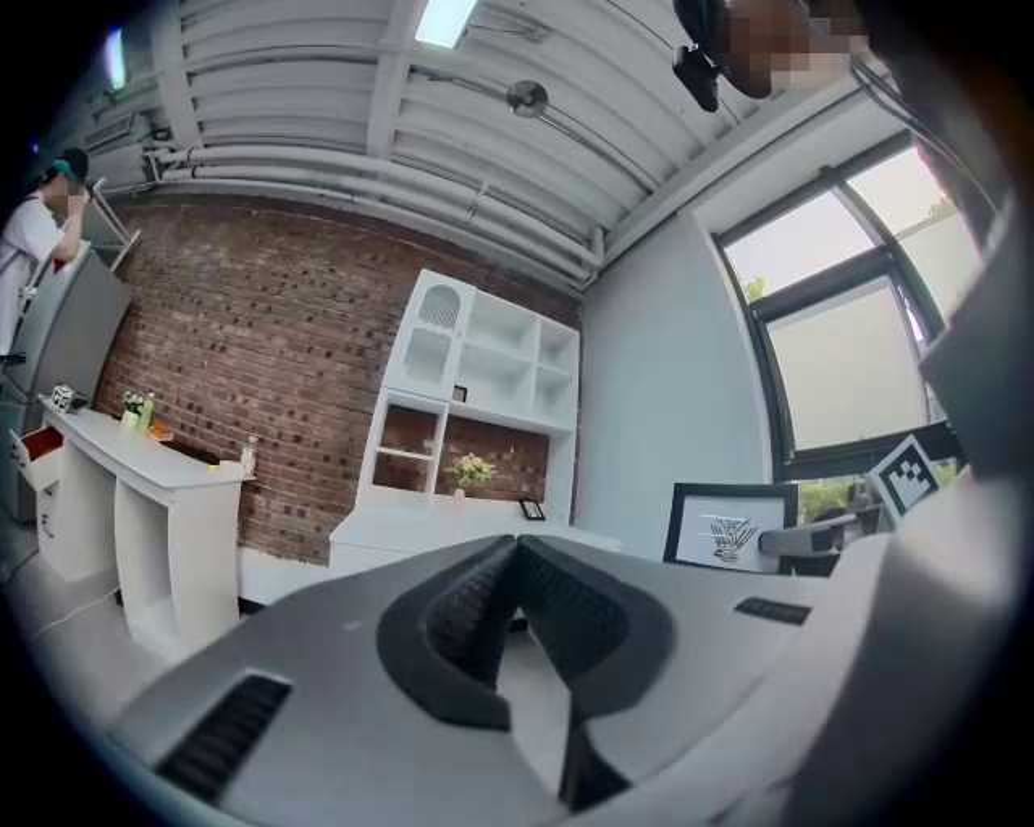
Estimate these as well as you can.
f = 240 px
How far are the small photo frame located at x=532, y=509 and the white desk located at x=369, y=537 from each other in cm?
88.7 centimeters

